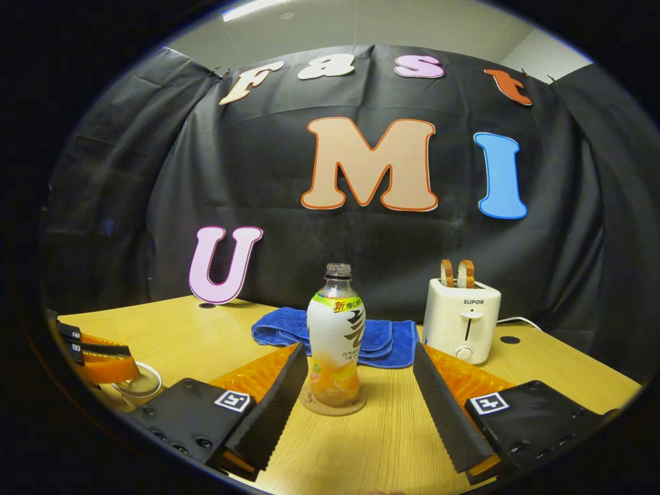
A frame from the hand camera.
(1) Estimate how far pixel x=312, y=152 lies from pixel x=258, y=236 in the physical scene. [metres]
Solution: 0.315 m.
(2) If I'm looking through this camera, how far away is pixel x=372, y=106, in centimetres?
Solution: 51.5 cm.
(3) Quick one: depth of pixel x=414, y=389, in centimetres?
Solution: 23.5 cm.
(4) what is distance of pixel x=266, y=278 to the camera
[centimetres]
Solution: 65.0 cm.
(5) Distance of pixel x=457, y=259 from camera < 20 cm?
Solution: No.
